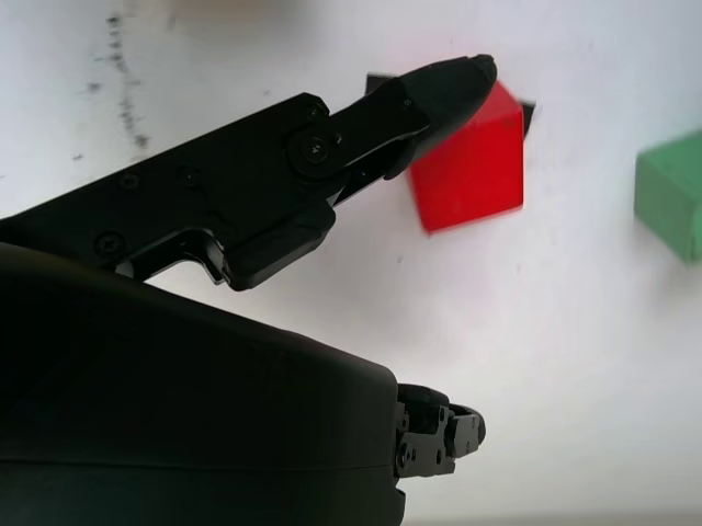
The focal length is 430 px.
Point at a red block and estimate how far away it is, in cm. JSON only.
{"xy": [468, 180], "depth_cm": 17.8}
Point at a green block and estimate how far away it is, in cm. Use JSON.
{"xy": [669, 170], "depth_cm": 22.3}
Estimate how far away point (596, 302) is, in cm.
32.6
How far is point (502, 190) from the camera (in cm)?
18.4
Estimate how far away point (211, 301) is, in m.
0.279
